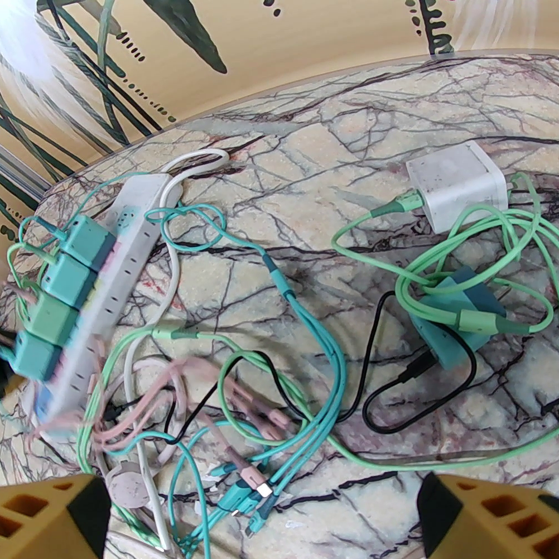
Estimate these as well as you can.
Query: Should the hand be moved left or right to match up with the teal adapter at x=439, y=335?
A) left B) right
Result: B)
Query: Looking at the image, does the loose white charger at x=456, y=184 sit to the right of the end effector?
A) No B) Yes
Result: B)
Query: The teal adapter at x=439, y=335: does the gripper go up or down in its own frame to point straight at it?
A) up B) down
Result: B)
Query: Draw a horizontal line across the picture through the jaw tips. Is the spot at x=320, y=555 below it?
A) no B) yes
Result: B)
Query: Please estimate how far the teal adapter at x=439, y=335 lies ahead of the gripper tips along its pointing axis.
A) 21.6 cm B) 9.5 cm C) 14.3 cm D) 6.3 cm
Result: B)
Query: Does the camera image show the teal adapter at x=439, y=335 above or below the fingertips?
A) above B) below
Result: A)
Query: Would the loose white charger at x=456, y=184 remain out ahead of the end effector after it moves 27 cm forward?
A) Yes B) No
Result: B)
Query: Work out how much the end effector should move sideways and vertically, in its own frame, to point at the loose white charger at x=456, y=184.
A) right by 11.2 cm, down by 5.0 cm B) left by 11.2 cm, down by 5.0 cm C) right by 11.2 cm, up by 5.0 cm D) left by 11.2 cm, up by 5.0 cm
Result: C)
